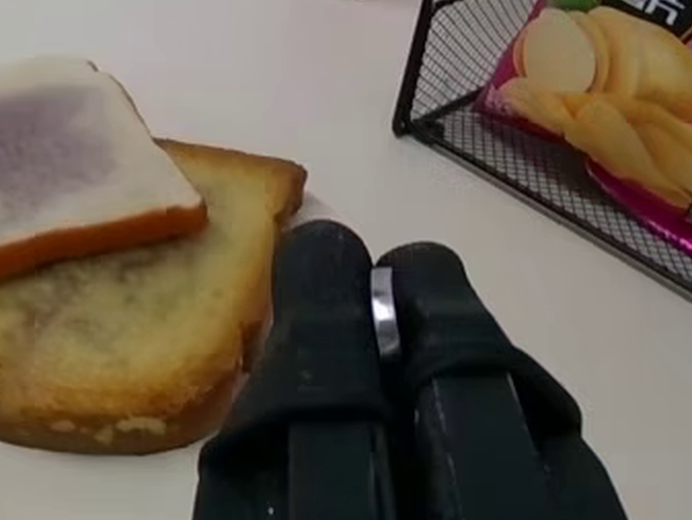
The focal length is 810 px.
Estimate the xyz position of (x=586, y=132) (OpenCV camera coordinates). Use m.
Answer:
(0.098, -0.053, 0.339)

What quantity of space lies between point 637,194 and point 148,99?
223mm

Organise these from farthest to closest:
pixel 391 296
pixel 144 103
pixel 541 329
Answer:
pixel 144 103, pixel 541 329, pixel 391 296

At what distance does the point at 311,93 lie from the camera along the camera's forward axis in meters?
0.404

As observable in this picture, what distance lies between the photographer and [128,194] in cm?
27.0

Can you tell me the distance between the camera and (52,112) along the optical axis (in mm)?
301

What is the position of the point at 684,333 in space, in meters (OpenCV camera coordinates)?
(0.128, 0.028, 0.319)

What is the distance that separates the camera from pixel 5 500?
0.716ft

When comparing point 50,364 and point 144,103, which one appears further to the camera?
point 144,103

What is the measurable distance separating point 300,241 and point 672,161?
26.4 cm

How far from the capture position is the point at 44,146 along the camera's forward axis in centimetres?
28.5

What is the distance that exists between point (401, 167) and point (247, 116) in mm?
77

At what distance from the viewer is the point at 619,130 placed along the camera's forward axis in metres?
0.327

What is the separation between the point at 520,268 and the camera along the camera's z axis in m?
0.332

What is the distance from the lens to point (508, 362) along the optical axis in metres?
0.074

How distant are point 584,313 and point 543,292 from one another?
0.017 metres

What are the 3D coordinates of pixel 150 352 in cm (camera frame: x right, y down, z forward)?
(-5.9, 2.8, 24.2)

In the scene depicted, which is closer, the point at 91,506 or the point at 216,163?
the point at 91,506

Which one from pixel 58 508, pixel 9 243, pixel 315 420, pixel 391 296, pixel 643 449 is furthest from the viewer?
pixel 643 449

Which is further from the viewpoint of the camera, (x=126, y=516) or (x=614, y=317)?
(x=614, y=317)

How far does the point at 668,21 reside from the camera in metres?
0.296

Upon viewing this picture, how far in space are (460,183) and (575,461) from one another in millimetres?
302

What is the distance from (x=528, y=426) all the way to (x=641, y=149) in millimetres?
277
